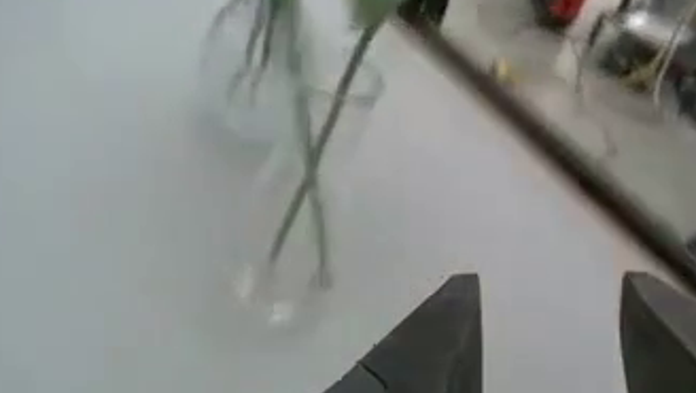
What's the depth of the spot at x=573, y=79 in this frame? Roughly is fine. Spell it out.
two hundred eighty-six centimetres
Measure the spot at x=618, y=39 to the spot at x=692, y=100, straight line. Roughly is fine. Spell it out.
forty-nine centimetres
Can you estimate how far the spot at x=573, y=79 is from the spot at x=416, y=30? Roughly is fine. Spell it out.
two hundred thirty-eight centimetres
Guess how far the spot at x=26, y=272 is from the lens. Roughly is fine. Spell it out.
thirty-eight centimetres
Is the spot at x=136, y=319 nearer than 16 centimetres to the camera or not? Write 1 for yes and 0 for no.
0
